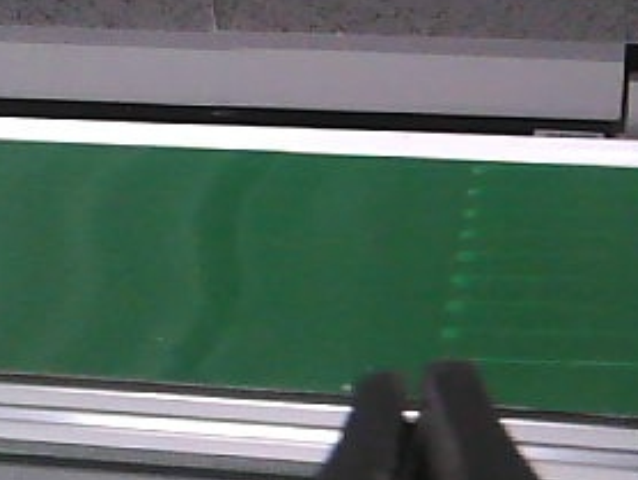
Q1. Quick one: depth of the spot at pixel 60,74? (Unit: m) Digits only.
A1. 0.661

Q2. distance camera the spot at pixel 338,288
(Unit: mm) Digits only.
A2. 364

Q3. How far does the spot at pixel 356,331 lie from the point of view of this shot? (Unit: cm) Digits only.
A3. 34.2

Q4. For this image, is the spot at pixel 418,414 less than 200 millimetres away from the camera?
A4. yes

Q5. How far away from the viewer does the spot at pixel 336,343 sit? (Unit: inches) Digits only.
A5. 13.3

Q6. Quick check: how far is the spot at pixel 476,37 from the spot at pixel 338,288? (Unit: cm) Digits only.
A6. 26.5

